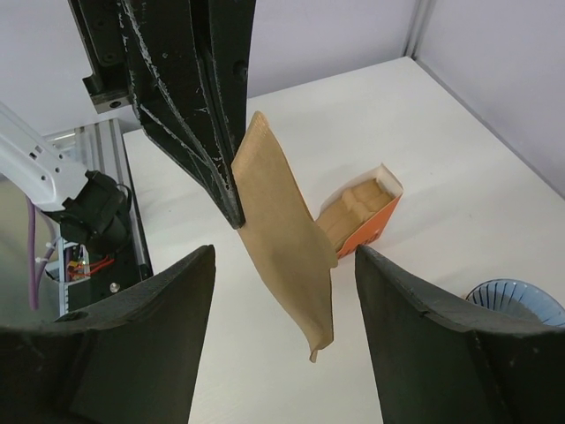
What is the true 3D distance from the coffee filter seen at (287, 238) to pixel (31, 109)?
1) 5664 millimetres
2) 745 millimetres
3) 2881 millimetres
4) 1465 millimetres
2
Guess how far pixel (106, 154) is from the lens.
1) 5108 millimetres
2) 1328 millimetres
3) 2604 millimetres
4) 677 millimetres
4
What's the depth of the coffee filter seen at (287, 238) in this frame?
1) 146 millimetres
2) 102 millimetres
1
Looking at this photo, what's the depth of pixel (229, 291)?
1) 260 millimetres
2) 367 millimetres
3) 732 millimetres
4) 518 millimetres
4
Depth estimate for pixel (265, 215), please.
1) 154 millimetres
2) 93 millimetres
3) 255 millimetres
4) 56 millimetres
1
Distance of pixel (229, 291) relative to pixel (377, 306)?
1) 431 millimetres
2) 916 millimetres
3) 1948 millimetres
1
